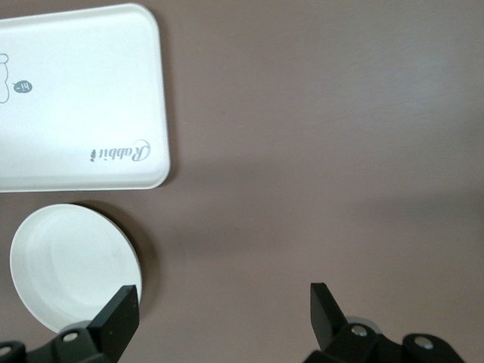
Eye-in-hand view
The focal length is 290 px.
Input: gripper pushed 50cm where it points... still short of the plate at (72, 259)?
Output: No.
Input: Is it a move to the right to line the TCP up with the plate at (72, 259)?
Output: No.
